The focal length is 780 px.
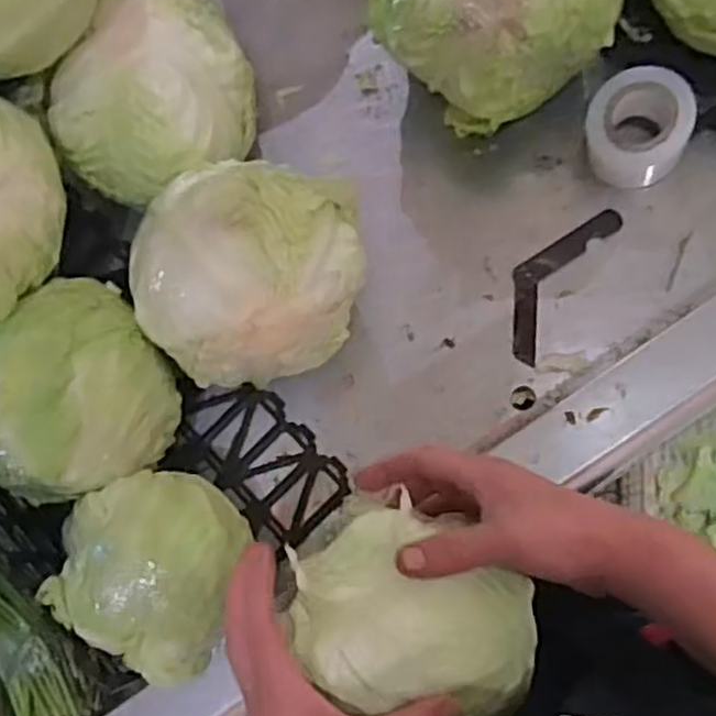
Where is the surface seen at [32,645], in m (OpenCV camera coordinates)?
(-0.230, 0.203, 0.518)

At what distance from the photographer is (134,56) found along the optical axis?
1.774 feet

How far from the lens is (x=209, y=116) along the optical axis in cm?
56.0

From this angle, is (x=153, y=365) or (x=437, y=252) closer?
(x=153, y=365)

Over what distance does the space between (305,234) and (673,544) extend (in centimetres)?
28.1

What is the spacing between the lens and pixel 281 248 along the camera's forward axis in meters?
0.50

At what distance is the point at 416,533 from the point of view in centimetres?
41.9

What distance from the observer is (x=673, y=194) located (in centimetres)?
62.0

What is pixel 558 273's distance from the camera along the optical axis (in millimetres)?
613

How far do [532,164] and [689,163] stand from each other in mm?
113

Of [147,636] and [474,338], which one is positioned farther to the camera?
[474,338]

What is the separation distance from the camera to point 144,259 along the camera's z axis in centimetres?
51.9

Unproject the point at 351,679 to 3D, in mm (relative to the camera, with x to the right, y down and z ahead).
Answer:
(-3, 170, 392)

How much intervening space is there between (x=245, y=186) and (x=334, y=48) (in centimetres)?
23.0

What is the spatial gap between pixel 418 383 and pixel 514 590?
211 millimetres

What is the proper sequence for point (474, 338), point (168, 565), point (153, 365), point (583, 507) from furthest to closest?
1. point (474, 338)
2. point (153, 365)
3. point (168, 565)
4. point (583, 507)

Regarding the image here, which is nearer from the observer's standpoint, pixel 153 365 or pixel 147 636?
pixel 147 636

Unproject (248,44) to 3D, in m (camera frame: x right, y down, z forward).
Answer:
(-0.090, -0.243, 0.676)

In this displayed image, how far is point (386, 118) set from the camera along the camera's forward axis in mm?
661

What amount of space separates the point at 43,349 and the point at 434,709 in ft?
1.04

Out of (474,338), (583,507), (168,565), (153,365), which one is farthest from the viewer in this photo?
(474,338)

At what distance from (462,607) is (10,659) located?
334mm

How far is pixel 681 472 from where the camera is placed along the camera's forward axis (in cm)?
123.0
